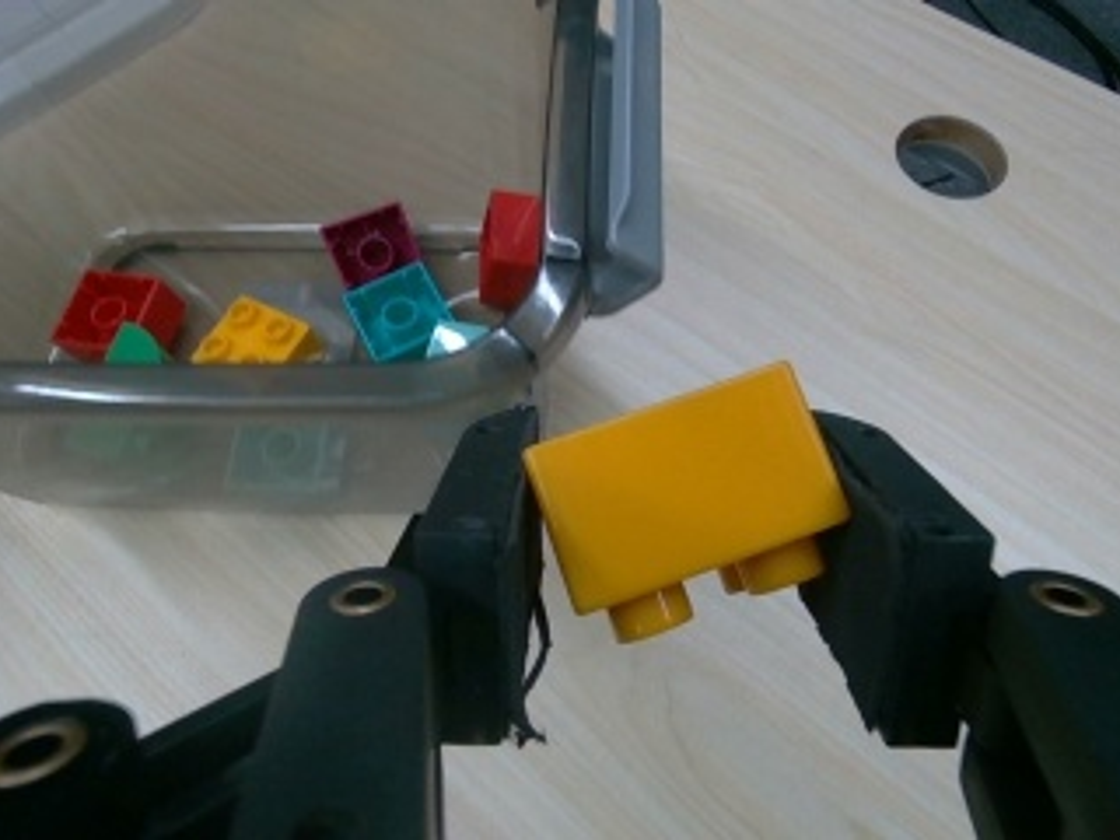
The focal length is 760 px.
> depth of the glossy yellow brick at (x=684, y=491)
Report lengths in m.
roughly 0.085 metres
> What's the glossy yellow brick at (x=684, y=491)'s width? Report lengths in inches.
roughly 0.7 inches
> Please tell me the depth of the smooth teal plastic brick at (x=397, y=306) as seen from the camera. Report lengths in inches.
roughly 11.2 inches
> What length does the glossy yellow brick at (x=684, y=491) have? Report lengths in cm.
roughly 3.2 centimetres
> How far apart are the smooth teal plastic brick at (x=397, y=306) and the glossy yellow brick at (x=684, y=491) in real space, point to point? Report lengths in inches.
roughly 8.8 inches
